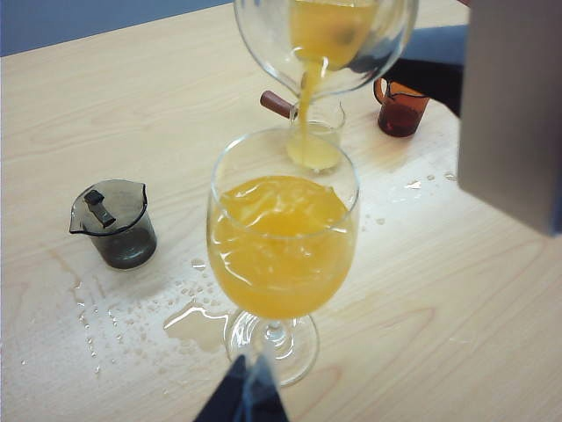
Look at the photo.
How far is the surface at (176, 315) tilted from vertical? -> 90 deg
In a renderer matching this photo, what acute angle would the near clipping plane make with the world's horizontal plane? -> 38 deg
